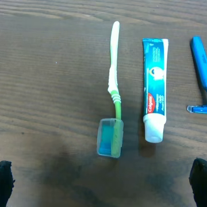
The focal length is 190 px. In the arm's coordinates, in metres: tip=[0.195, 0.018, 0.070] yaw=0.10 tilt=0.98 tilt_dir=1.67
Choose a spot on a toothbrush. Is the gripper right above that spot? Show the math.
Toothbrush: at (112, 86)
Going straight down, the gripper lands at: (96, 187)
Error right in the image ~ 0.019 m
Error up in the image ~ 0.107 m
Image right, in the arm's axes = (cos(yaw), sin(yaw)) = (cos(0.10), sin(0.10)) = (0.995, 0.100)
Image up, in the arm's axes = (-sin(yaw), cos(yaw)) = (-0.100, 0.995)
Move = error right * image right + error up * image up = 0.019 * (0.995, 0.100) + 0.107 * (-0.100, 0.995) = (0.008, 0.108) m
Target = tip + move = (0.195, 0.018) + (0.008, 0.108) = (0.203, 0.126) m
Length of the move = sqrt(0.008**2 + 0.108**2) = 0.108 m
Lined up (within 0.02 m)? 0.108 >= 0.02, so no
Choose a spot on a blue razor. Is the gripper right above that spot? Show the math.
Blue razor: at (205, 75)
Going straight down, the gripper lands at: (96, 187)
Error right in the image ~ 0.121 m
Error up in the image ~ 0.113 m
Image right, in the arm's axes = (cos(yaw), sin(yaw)) = (cos(0.10), sin(0.10)) = (0.995, 0.100)
Image up, in the arm's axes = (-sin(yaw), cos(yaw)) = (-0.100, 0.995)
Move = error right * image right + error up * image up = 0.121 * (0.995, 0.100) + 0.113 * (-0.100, 0.995) = (0.109, 0.125) m
Target = tip + move = (0.195, 0.018) + (0.109, 0.125) = (0.304, 0.143) m
Length of the move = sqrt(0.109**2 + 0.125**2) = 0.166 m
Lined up (within 0.02 m)? 0.166 >= 0.02, so no
